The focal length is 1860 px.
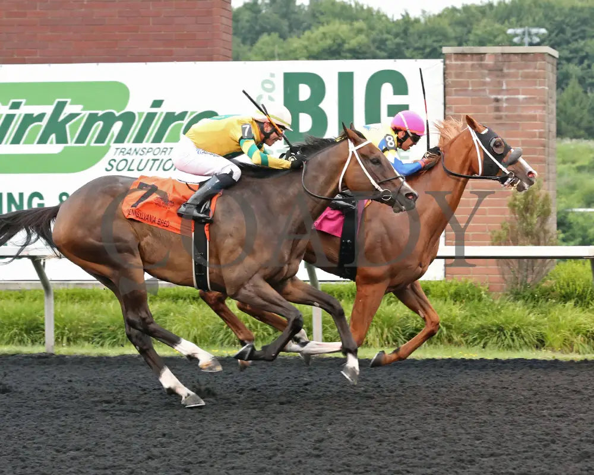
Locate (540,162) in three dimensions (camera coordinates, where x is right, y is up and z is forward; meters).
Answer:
(2.35, 0.73, 17.92)

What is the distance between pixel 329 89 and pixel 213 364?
25.7 feet

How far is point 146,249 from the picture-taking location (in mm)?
11148

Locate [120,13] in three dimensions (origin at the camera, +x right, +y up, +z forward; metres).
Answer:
(-2.02, 2.55, 21.17)

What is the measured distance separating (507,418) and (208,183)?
2430mm

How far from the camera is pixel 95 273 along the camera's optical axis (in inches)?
455

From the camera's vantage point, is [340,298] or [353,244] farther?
[340,298]

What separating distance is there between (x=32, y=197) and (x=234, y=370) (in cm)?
582

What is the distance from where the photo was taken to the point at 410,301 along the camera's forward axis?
12.4 m

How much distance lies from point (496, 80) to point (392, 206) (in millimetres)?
7749

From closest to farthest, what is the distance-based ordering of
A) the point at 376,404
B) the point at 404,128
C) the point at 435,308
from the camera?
the point at 376,404 < the point at 404,128 < the point at 435,308

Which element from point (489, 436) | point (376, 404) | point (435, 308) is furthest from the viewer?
point (435, 308)

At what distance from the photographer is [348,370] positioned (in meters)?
10.4

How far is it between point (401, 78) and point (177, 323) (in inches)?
146

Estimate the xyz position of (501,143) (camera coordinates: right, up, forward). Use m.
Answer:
(1.32, 0.61, 12.01)

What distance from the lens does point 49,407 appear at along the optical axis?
1059 cm

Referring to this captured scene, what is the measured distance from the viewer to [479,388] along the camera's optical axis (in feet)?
37.4

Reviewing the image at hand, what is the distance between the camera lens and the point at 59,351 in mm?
15172

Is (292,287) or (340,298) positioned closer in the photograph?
(292,287)

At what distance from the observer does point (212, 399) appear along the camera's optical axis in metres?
11.0

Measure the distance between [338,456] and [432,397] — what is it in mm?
2963

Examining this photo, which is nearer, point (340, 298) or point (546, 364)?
point (546, 364)

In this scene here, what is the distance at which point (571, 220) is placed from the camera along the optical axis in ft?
146
